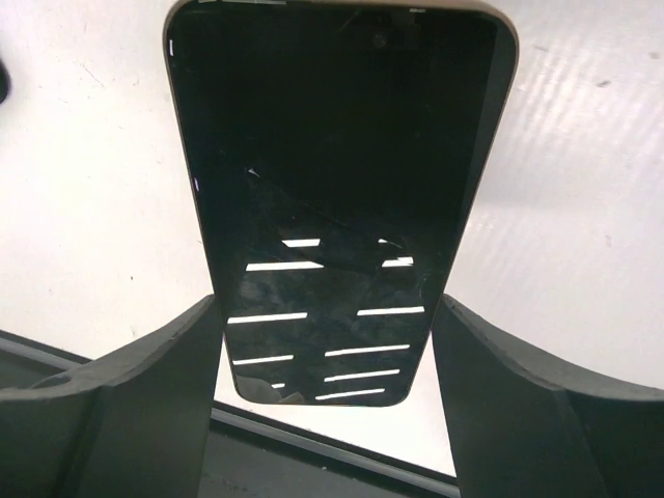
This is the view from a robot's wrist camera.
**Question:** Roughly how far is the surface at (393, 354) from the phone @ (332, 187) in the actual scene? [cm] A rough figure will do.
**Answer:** Around 7 cm.

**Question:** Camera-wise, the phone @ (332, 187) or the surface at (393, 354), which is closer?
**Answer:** The phone @ (332, 187) is closer.

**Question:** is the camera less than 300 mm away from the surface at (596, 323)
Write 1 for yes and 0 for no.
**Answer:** 1

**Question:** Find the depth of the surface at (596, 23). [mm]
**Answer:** About 142 mm from the camera.

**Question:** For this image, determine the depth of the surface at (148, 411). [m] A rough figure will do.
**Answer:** Roughly 0.08 m.

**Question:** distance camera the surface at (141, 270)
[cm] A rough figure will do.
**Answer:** Close to 25 cm.

